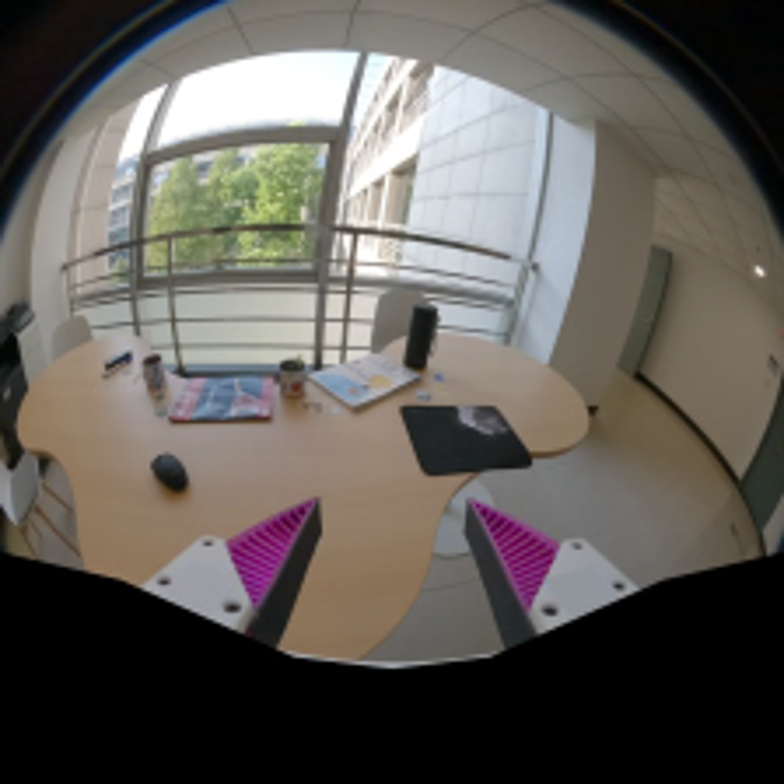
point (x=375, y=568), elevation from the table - 0.0 centimeters.
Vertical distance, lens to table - 44.8 centimeters.
